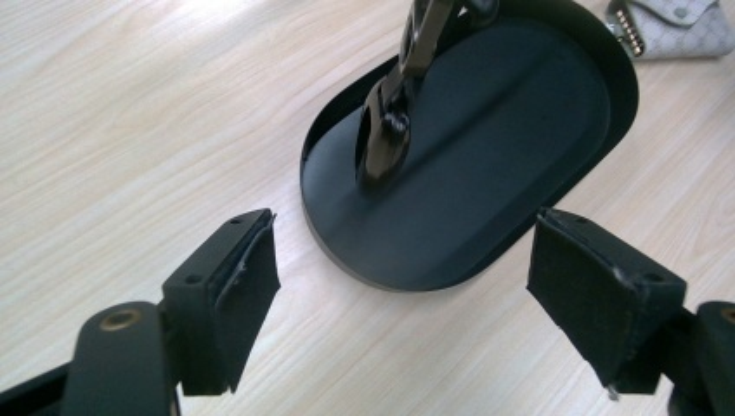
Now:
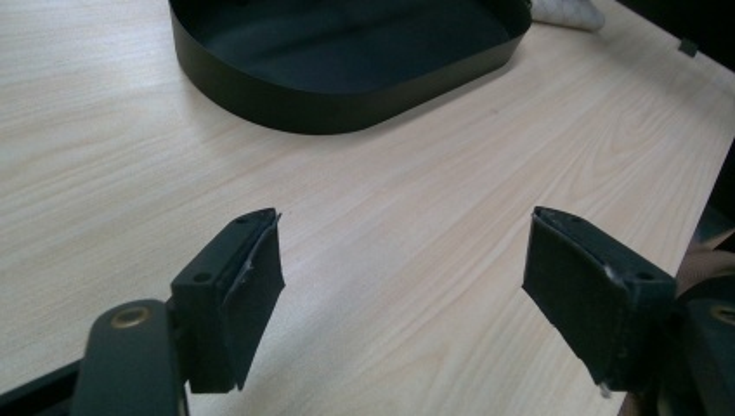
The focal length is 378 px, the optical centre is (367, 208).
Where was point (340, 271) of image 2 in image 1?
out of view
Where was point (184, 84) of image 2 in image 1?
[317, 254]
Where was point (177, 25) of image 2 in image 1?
[315, 231]
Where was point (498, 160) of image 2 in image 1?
hidden
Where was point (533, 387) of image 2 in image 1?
out of view
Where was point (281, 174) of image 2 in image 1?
[401, 339]
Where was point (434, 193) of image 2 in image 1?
[518, 338]
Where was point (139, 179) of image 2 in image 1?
[306, 361]
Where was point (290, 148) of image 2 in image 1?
[405, 310]
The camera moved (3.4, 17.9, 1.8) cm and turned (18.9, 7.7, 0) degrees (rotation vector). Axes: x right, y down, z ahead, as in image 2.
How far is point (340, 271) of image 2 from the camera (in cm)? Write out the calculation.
Match in image 1: out of view, so can't triangulate
Estimated depth ≈ 16.7 cm
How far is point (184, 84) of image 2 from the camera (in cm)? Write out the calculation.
Match in image 1: (317, 254)
Lens distortion: small
Corrected for the turn = (317, 254) rotated by (-18.9, -7.7, 0) degrees = (255, 395)
Parallax in y = 395 - 84 = 311 px
Pixels from centre = 395 - 208 = 187 px
Depth = (focal length · move down - pixels from centre · move ahead) / parallax = (378 · 17.9 - 187 · 1.8) / 311 = (6766.2 - 336.6) / 311 = 6429.6 / 311 = 20.7 cm
